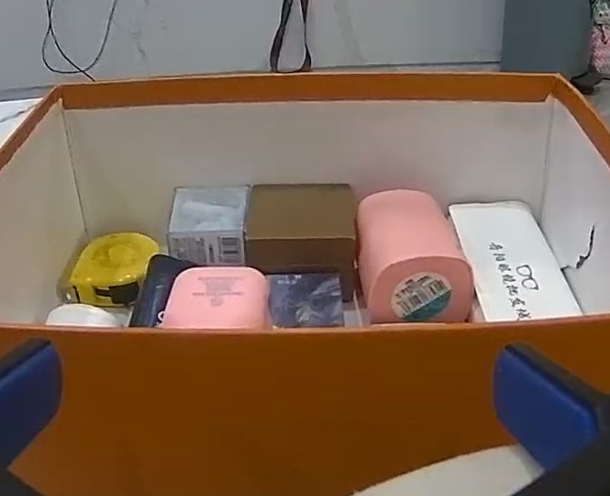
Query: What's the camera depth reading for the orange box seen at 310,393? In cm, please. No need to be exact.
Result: 21 cm
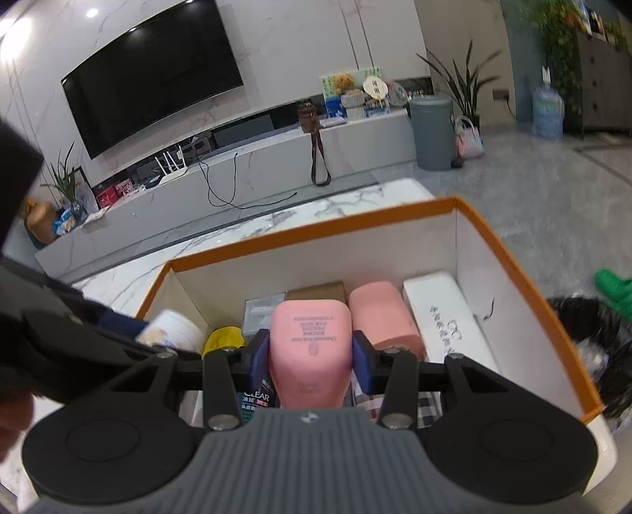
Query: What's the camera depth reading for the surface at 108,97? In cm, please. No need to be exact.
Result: 136 cm
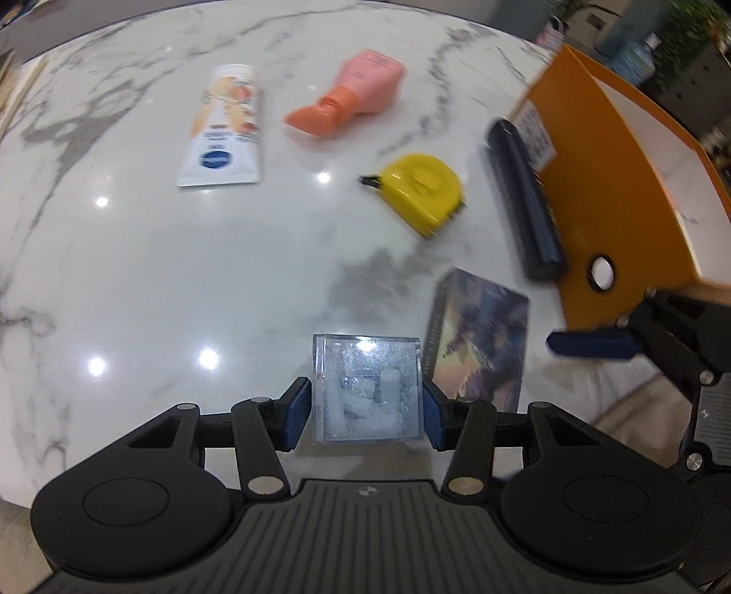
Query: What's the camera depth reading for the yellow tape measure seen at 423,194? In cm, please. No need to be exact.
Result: 21 cm
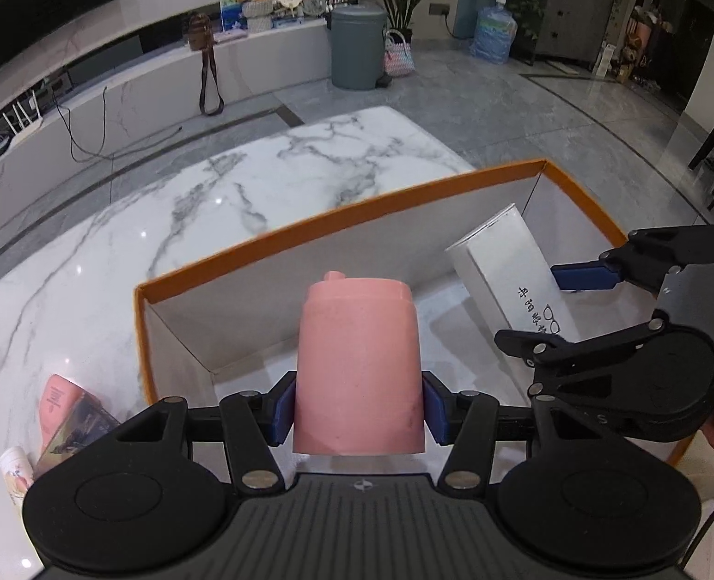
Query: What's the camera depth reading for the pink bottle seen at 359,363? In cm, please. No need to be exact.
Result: 12 cm
